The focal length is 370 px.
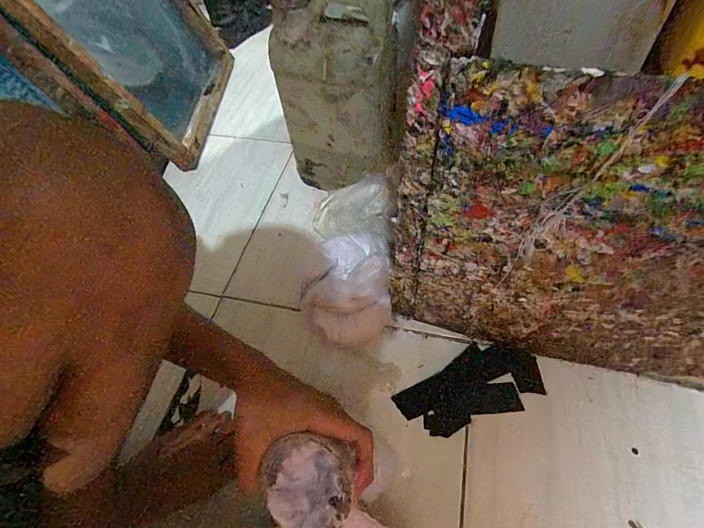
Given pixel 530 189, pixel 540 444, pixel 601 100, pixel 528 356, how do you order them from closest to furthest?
pixel 601 100 < pixel 530 189 < pixel 540 444 < pixel 528 356

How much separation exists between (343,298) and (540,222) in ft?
0.909

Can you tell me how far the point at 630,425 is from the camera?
464mm

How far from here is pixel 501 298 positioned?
0.422 m

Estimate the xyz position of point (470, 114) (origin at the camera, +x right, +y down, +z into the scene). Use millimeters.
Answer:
(78, -99, 244)

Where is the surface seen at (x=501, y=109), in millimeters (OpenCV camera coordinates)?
(94, -98, 232)

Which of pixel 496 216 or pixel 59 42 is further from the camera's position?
pixel 59 42

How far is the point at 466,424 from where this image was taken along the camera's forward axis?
47.4 centimetres

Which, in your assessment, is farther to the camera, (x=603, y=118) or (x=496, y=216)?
(x=496, y=216)

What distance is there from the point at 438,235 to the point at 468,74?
0.165 metres

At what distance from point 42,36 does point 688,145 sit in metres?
0.849

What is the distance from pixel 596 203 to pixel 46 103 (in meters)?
0.835

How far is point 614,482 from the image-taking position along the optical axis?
1.423 ft

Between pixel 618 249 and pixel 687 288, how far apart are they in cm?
8.4

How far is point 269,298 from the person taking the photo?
593 mm

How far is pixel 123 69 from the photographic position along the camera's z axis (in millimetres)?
748

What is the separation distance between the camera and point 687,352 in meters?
0.415

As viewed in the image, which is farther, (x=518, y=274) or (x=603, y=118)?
(x=518, y=274)

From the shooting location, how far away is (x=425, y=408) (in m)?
0.487

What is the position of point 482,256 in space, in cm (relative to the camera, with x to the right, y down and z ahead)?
(13.1, -0.8, 36.8)

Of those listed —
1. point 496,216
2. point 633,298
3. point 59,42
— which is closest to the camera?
point 496,216

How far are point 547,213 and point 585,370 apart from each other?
0.329m

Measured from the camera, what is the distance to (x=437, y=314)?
0.511 m
